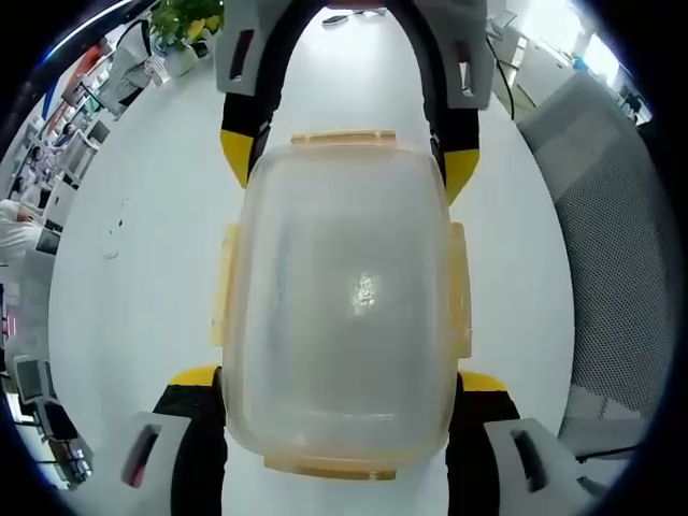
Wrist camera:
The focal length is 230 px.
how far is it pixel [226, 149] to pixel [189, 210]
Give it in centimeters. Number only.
14.8
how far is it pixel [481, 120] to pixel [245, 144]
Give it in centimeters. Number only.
28.3
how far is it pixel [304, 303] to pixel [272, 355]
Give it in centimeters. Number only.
4.3
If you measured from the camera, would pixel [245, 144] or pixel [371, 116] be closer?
pixel [245, 144]
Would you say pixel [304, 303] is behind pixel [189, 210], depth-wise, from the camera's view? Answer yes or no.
no
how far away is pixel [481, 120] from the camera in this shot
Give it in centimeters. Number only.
20.8
